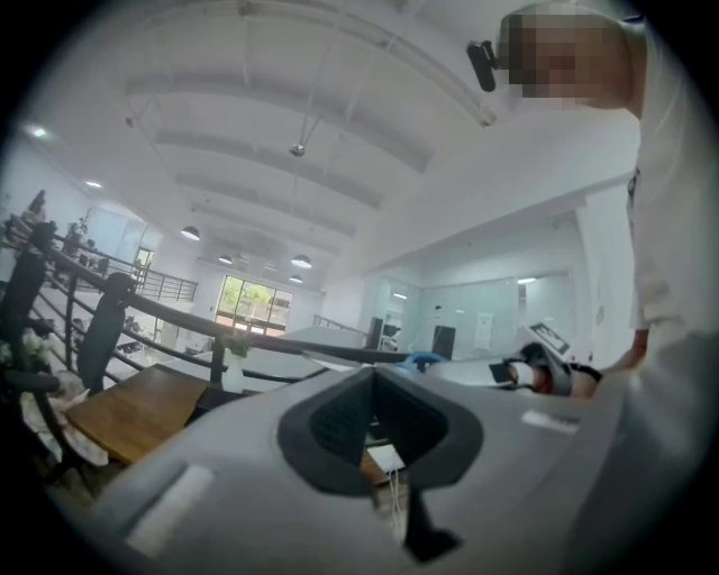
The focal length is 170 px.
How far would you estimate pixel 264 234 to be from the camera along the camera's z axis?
543.7 centimetres

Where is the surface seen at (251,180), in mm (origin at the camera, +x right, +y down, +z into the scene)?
(-2948, -2649, 3313)

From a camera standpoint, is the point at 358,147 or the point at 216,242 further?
the point at 216,242

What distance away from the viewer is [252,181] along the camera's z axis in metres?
3.352

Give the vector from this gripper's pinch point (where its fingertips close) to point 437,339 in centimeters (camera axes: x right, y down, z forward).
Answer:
(64.4, 46.0, 142.4)

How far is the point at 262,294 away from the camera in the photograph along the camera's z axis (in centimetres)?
654.2

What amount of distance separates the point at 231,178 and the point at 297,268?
420.9 centimetres

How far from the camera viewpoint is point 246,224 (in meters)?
4.842

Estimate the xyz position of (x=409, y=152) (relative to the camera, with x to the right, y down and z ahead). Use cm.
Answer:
(62.7, -213.0, 224.1)

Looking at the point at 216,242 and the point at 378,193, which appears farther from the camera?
the point at 216,242

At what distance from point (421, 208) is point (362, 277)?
2.439 meters

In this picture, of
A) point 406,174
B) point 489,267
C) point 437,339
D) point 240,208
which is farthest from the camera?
point 240,208

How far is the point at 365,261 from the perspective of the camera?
3.690 metres

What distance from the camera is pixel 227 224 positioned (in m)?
4.837

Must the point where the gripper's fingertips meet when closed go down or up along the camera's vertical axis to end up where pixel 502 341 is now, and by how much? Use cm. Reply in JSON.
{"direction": "down", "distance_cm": 95.0}

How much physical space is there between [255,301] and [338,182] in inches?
234.35

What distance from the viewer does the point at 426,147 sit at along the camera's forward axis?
213.4cm

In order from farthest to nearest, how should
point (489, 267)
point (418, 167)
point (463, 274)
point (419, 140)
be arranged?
point (463, 274), point (489, 267), point (418, 167), point (419, 140)

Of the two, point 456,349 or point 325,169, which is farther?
point 456,349

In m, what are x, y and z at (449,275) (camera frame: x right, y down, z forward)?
(1.993, -0.270, 3.998)

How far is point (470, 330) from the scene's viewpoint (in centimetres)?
320.4

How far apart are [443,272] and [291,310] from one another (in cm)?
596.5

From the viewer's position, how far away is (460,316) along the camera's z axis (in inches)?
138.93

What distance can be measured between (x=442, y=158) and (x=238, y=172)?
438.5 centimetres

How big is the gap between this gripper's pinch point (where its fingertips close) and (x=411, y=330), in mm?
4786

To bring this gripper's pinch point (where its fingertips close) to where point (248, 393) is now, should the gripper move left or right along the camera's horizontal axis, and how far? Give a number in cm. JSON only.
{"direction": "left", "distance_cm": 60.8}

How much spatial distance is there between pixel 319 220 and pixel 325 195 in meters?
1.023
